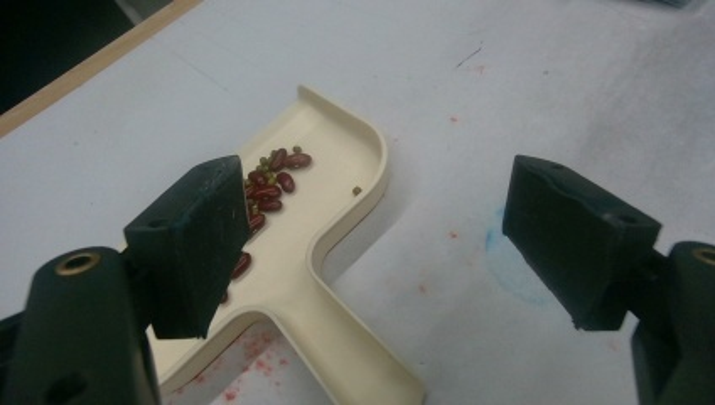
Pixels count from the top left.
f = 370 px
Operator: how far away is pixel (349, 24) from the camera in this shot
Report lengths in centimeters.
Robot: Somewhere near 28.3 centimeters.
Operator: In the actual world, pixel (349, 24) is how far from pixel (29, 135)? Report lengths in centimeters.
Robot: Just about 28.6 centimeters.
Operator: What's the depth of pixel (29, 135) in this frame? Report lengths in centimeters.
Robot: 30.9 centimeters.
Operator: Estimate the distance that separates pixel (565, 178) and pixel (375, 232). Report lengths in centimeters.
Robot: 10.1 centimeters
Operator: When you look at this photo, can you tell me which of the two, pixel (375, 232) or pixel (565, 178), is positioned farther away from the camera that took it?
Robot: My answer is pixel (375, 232).
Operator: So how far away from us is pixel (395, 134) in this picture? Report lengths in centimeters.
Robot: Close to 21.0 centimeters.
